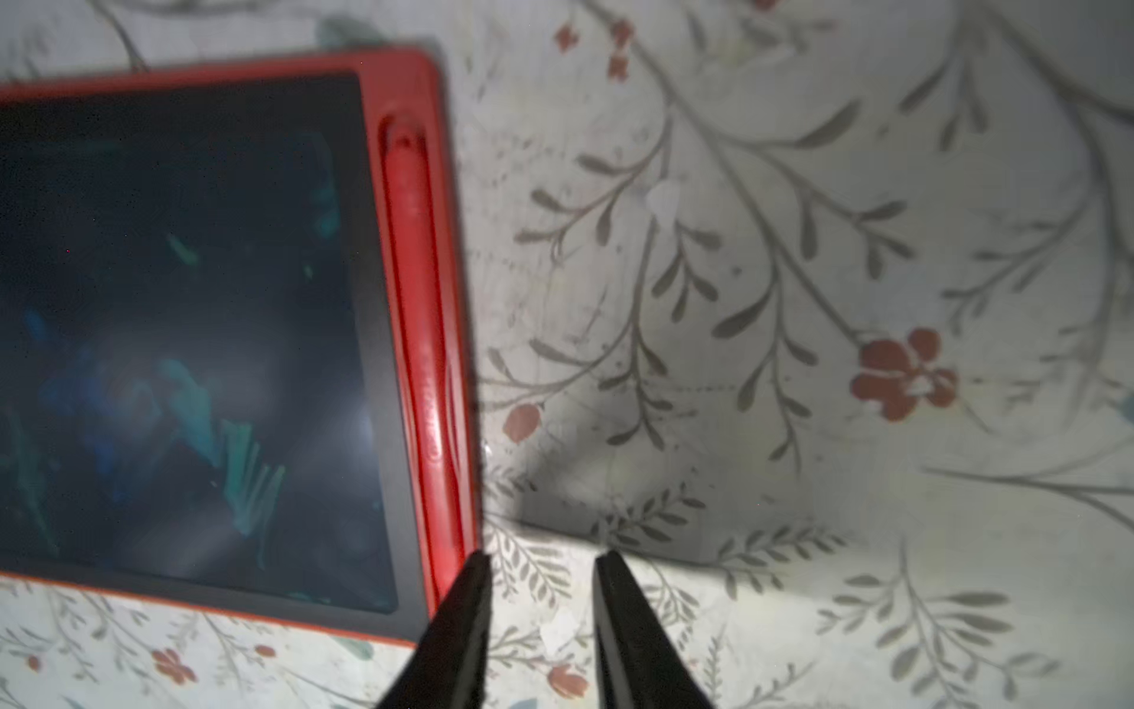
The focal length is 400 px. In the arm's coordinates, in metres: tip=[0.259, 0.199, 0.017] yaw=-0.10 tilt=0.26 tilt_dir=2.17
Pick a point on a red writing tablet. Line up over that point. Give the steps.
Red writing tablet: pixel (185, 308)
Spot straight below the gripper: (558, 545)
Error right in the picture: about -0.093 m
Error up in the picture: about 0.056 m
Picture right, in the arm's axes = (cos(yaw), sin(yaw)) = (cos(-0.10), sin(-0.10)) = (0.995, -0.100)
Picture up, in the arm's axes = (-sin(yaw), cos(yaw)) = (0.100, 0.995)
Move = error right * picture right + error up * picture up = -0.093 * (0.995, -0.100) + 0.056 * (0.100, 0.995) = (-0.087, 0.065) m
New position = tip + move = (0.259, 0.199) + (-0.087, 0.065) = (0.172, 0.264) m
Distance to move = sqrt((-0.087)^2 + 0.065^2) = 0.109 m
Lined up before the move (within 0.02 m)? 0.109 >= 0.02, so no
